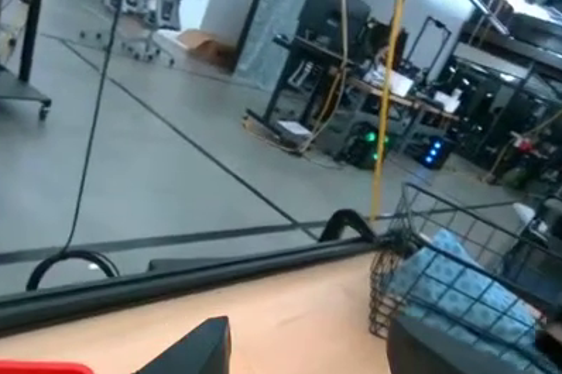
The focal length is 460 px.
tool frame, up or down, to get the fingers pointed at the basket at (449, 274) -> down
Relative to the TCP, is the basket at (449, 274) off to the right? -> yes
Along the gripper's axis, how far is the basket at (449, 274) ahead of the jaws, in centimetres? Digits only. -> 34.6
